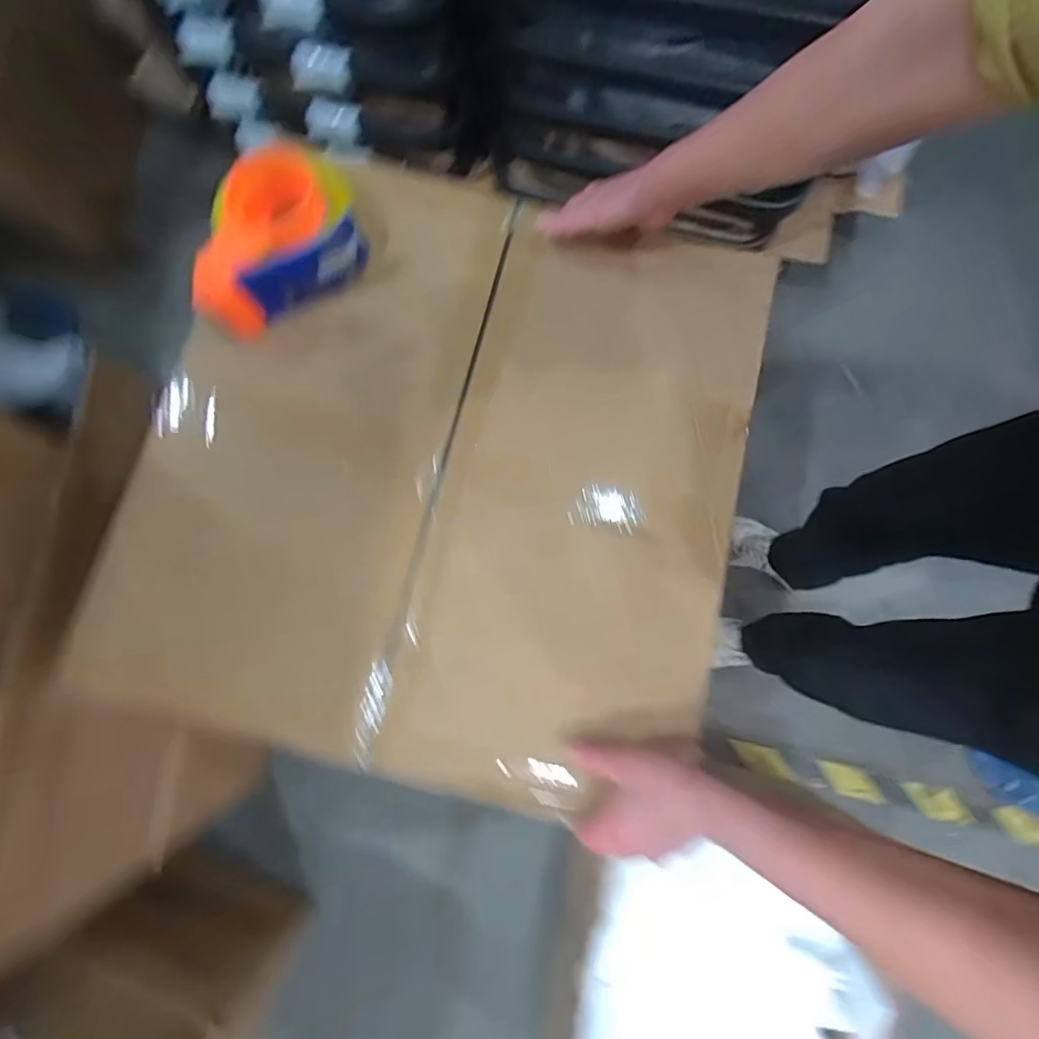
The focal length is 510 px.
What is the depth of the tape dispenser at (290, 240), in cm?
45.0
